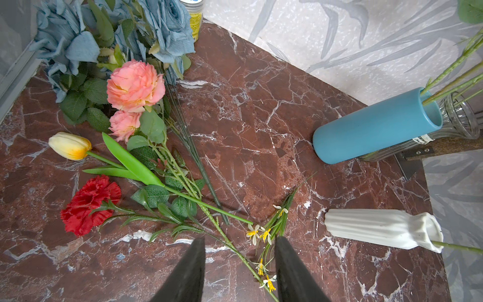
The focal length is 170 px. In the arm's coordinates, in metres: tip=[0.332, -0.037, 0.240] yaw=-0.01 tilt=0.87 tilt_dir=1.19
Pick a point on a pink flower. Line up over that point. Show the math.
Pink flower: pixel (136, 89)
Where the gripper would land: (190, 223)
Gap right in the image ~ -0.092 m
Gap up in the image ~ 0.153 m
Image right, in the arm's axes = (cos(yaw), sin(yaw)) = (cos(-0.01), sin(-0.01)) = (1.000, -0.010)
Image up, in the arm's axes = (-sin(yaw), cos(yaw)) = (0.010, 1.000)
Move = gap right * image right + gap up * image up = -0.092 * (1.000, -0.010) + 0.153 * (0.010, 1.000) = (-0.090, 0.154) m
Goal = tip + move = (0.332, -0.037) + (-0.090, 0.154) = (0.242, 0.117) m
Length of the move = sqrt((-0.090)**2 + 0.154**2) = 0.178 m
Lined up before the move (within 0.02 m)? 0.178 >= 0.02, so no
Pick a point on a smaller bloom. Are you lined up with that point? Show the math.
Smaller bloom: pixel (252, 233)
Where the gripper would land: (190, 223)
Gap right in the image ~ 0.113 m
Gap up in the image ~ -0.019 m
Image right, in the arm's axes = (cos(yaw), sin(yaw)) = (cos(-0.01), sin(-0.01)) = (1.000, -0.010)
Image up, in the arm's axes = (-sin(yaw), cos(yaw)) = (0.010, 1.000)
Move = gap right * image right + gap up * image up = 0.113 * (1.000, -0.010) + (-0.019) * (0.010, 1.000) = (0.113, -0.020) m
Goal = tip + move = (0.332, -0.037) + (0.113, -0.020) = (0.445, -0.057) m
Length of the move = sqrt(0.113**2 + (-0.020)**2) = 0.115 m
Lined up (within 0.02 m)? 0.115 >= 0.02, so no
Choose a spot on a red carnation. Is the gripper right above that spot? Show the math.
Red carnation: pixel (98, 191)
Where the gripper would land: (190, 223)
Gap right in the image ~ -0.124 m
Gap up in the image ~ 0.041 m
Image right, in the arm's axes = (cos(yaw), sin(yaw)) = (cos(-0.01), sin(-0.01)) = (1.000, -0.010)
Image up, in the arm's axes = (-sin(yaw), cos(yaw)) = (0.010, 1.000)
Move = gap right * image right + gap up * image up = -0.124 * (1.000, -0.010) + 0.041 * (0.010, 1.000) = (-0.124, 0.042) m
Goal = tip + move = (0.332, -0.037) + (-0.124, 0.042) = (0.208, 0.005) m
Length of the move = sqrt((-0.124)**2 + 0.042**2) = 0.131 m
Lined up (within 0.02 m)? 0.131 >= 0.02, so no
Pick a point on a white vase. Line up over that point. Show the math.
White vase: pixel (390, 228)
Where the gripper would land: (190, 223)
Gap right in the image ~ 0.313 m
Gap up in the image ~ -0.010 m
Image right, in the arm's axes = (cos(yaw), sin(yaw)) = (cos(-0.01), sin(-0.01)) = (1.000, -0.010)
Image up, in the arm's axes = (-sin(yaw), cos(yaw)) = (0.010, 1.000)
Move = gap right * image right + gap up * image up = 0.313 * (1.000, -0.010) + (-0.010) * (0.010, 1.000) = (0.313, -0.013) m
Goal = tip + move = (0.332, -0.037) + (0.313, -0.013) = (0.645, -0.050) m
Length of the move = sqrt(0.313**2 + (-0.013)**2) = 0.313 m
Lined up before the move (within 0.02 m)? 0.313 >= 0.02, so no
